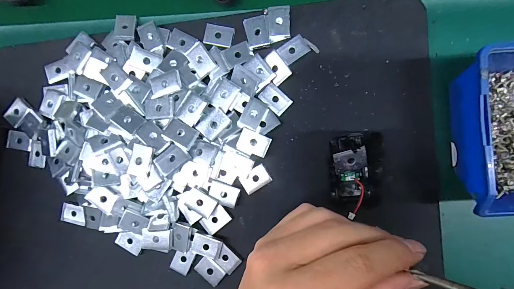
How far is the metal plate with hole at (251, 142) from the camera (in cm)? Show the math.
Edges: (239, 137), (268, 149)
Actual size ~ 2.9 cm
Size in pixels = sqrt((268 - 239)**2 + (149 - 137)**2) = 31 px
Focal length ~ 260 px
Depth = focal length * actual size / size in pixels = 260 * 2.9 / 31 = 24.3 cm
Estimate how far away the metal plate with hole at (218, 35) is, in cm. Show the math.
Edges: (204, 33), (232, 38)
Actual size ~ 2.8 cm
Size in pixels = sqrt((232 - 204)**2 + (38 - 33)**2) = 28 px
Depth = focal length * actual size / size in pixels = 260 * 2.8 / 28 = 26.0 cm
